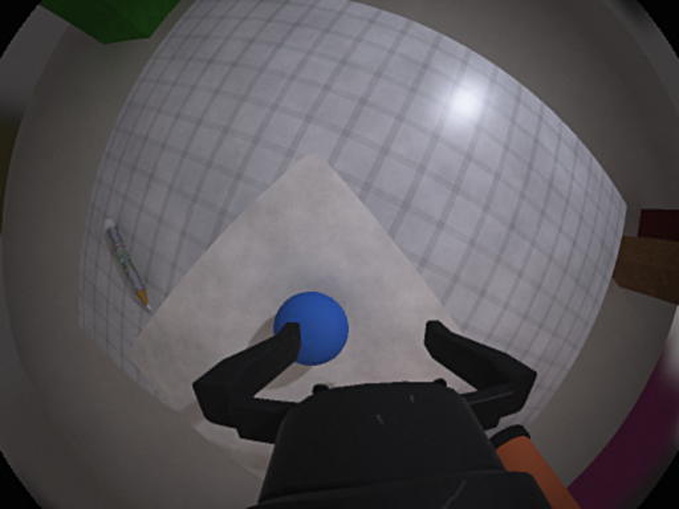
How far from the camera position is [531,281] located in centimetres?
19.9

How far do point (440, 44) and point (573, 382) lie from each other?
1876 millimetres

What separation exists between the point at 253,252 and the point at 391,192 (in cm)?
12.6

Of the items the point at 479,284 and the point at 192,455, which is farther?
the point at 192,455

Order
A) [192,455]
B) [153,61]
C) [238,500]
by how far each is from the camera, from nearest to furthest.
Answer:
[153,61]
[192,455]
[238,500]

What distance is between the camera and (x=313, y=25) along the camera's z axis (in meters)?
0.173

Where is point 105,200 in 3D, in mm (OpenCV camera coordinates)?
(-293, -67, 199)

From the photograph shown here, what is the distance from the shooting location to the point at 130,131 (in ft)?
0.619

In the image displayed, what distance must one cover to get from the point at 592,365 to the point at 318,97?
204.0 cm

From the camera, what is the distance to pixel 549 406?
2.954ft

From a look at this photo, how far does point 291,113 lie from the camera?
18.7cm

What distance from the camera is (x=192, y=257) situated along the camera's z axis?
20.4 centimetres

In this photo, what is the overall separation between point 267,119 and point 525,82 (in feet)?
4.186

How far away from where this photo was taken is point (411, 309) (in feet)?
0.665

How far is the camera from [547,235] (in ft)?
0.632

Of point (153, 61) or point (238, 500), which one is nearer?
point (153, 61)

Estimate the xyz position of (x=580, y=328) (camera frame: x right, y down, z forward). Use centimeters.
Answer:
(32.8, 10.0, 20.4)
